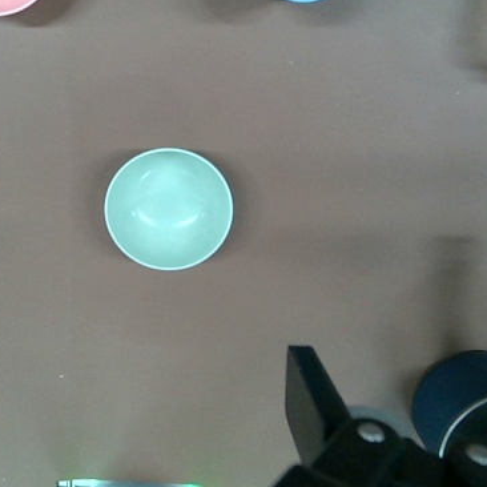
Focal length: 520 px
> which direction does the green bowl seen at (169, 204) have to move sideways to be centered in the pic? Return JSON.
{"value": "right"}
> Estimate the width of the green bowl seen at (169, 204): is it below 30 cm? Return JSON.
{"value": true}
